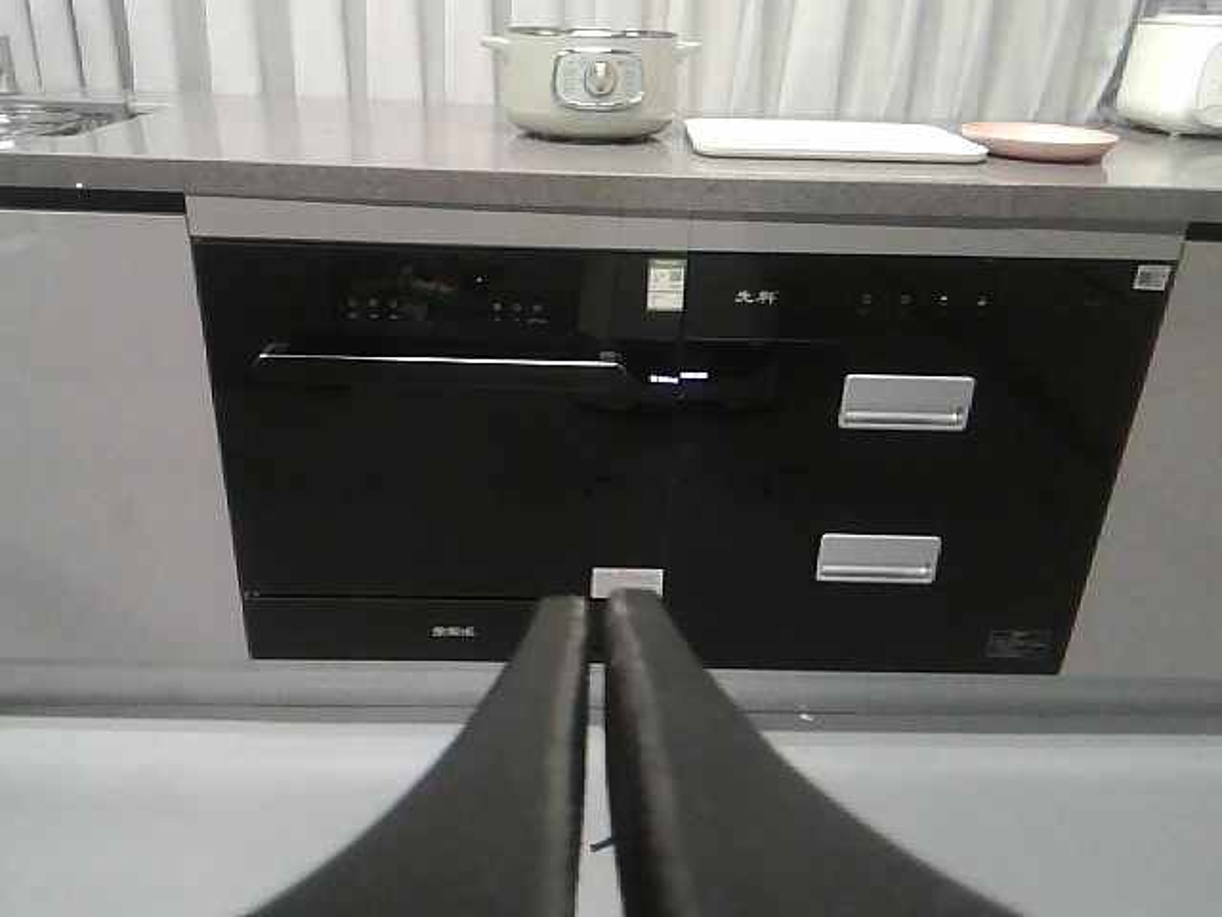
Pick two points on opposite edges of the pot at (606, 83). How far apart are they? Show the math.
Real size ≈ 23.5 cm
Edges: (503, 81), (677, 86)
Apparent size = sqrt((677 - 503)^2 + (86 - 81)^2) = 174 px
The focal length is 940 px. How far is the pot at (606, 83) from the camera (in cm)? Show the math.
Depth = focal length * real size / apparent size = 940 * 23.5 / 174 = 127.0 cm
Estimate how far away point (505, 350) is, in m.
1.177
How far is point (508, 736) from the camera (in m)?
0.082
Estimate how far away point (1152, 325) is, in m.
1.173
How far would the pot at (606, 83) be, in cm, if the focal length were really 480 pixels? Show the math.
Depth = focal length * real size / apparent size = 480 * 23.5 / 174 = 64.8 cm
